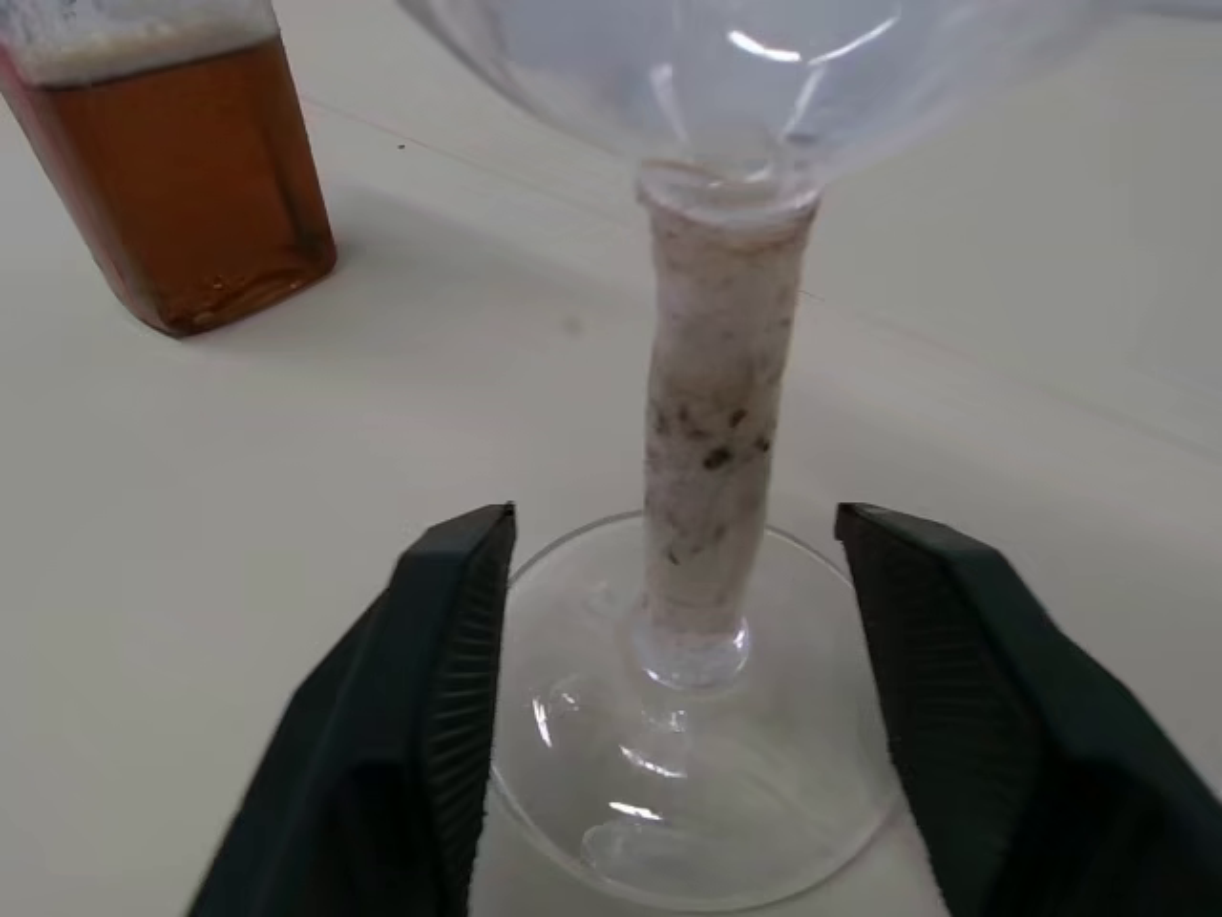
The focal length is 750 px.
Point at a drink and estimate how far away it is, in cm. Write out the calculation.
Location: (146, 195)
Edge pixels: (70, 207), (308, 143)
Apparent size = √((308 − 70)² + (207 − 143)²) = 246 px
True size ≈ 5.8 cm
Depth = focal length × true size / apparent size = 750 × 5.8 / 246 = 17.7 cm
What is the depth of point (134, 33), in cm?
16.6
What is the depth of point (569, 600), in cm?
12.6
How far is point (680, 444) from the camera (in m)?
0.081
